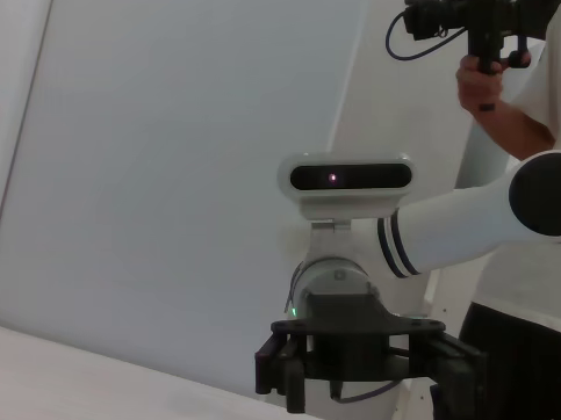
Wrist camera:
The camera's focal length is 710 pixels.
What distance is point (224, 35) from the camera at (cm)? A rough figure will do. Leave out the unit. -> 87
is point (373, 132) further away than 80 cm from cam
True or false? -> true
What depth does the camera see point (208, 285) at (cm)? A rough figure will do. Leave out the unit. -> 89
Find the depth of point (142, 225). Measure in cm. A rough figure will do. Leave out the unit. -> 89
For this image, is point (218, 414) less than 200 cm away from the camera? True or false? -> true
